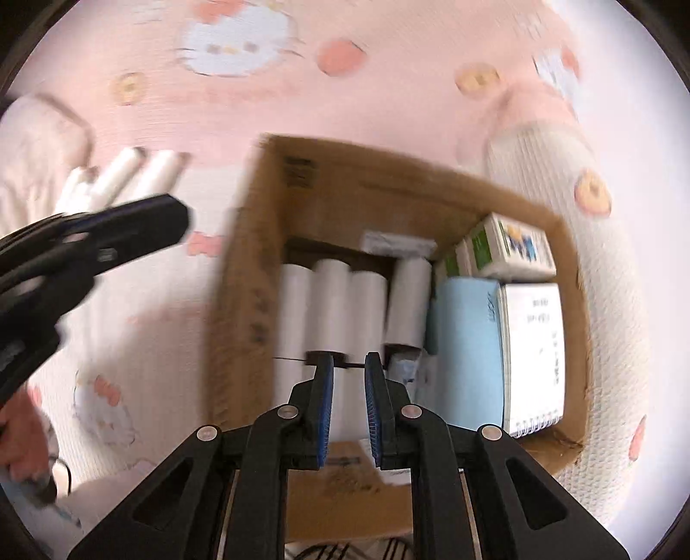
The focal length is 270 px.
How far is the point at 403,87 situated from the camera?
0.981 ft

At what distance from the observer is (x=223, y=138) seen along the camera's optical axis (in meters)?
0.36

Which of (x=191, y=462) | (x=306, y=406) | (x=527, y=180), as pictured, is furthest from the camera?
(x=527, y=180)

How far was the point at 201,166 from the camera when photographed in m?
0.38

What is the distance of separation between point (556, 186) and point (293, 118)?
0.45 meters

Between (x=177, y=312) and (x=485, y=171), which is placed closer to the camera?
(x=177, y=312)

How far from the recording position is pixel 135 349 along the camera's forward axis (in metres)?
0.26

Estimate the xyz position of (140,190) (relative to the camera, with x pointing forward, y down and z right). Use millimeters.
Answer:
(286, -151, -316)

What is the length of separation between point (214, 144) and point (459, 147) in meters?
0.42

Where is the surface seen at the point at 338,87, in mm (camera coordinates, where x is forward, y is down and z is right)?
(308, -303, -14)

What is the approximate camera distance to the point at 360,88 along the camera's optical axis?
30.9 centimetres

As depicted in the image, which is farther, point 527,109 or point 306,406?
point 527,109

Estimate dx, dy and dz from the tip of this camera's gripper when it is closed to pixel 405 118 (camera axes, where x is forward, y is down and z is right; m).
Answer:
(0.218, -0.309, 0.091)

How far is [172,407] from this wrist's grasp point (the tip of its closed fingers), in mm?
281

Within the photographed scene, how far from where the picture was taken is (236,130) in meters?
0.35

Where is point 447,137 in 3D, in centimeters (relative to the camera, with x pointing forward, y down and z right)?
(36.3, -25.5, 16.7)

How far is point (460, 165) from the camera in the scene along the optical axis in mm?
401

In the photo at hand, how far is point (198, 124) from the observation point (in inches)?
12.80

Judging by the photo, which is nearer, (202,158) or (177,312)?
(177,312)

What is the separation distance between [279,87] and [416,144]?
24.3cm

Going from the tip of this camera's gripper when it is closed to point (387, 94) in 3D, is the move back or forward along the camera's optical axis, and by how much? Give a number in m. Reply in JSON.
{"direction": "forward", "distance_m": 0.184}

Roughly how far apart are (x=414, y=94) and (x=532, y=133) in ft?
0.71

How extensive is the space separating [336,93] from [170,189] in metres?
0.30

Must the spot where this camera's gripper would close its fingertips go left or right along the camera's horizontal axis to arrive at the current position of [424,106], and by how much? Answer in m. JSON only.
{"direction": "right", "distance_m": 0.118}

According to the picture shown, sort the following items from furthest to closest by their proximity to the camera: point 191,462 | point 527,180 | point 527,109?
point 527,180, point 527,109, point 191,462

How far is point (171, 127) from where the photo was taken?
31.4cm

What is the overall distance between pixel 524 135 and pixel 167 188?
0.60 meters
